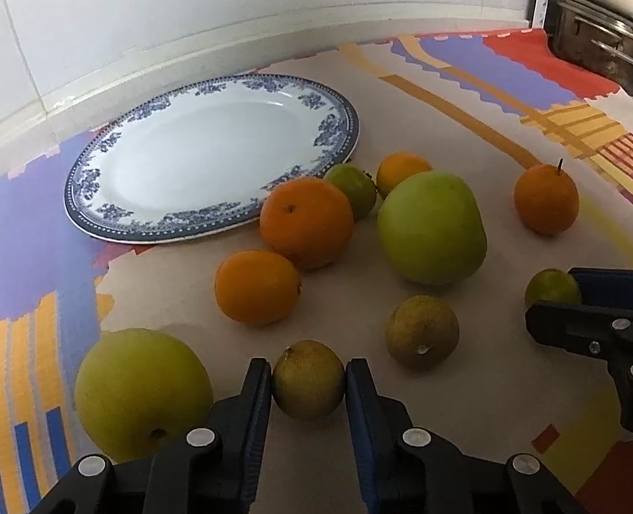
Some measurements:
Distance from camera to the spot at pixel (488, 184): does it exceed 10 inches? Write 1 for yes and 0 for no. 0
Could you figure out which of the spot at pixel (427, 81) and the spot at pixel (612, 215) is farther away? The spot at pixel (427, 81) is further.
Checking: how far is the spot at pixel (519, 77) from my camera right now, in inches? No need to be exact. About 14 inches from the camera.
Looking at this photo, what's the depth of the spot at pixel (546, 45), in inches? No need to be exact. Estimated at 18 inches.
